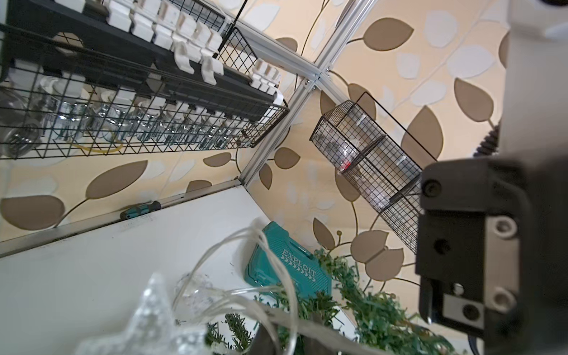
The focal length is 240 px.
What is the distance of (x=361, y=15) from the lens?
619 mm

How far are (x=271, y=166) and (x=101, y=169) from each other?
50.0 cm

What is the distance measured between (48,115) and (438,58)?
2.251 ft

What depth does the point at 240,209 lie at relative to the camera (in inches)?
29.58

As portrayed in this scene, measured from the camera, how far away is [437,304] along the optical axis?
0.103 meters

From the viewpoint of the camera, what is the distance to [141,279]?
1.499 ft

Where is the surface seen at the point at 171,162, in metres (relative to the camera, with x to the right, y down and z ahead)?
(-0.254, -0.031, 0.556)

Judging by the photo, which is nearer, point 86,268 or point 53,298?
point 53,298

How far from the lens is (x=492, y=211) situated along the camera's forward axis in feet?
0.267

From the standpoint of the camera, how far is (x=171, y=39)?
0.618 ft

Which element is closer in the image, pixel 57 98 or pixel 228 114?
pixel 57 98

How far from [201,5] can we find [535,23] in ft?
1.128

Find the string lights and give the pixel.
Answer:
[150,348]

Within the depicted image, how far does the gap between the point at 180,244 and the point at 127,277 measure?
0.124 m

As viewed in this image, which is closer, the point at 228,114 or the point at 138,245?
the point at 228,114

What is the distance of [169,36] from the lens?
0.188m

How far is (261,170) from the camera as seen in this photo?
0.872 meters

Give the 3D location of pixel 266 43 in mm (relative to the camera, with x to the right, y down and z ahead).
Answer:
(-32, -230, 457)
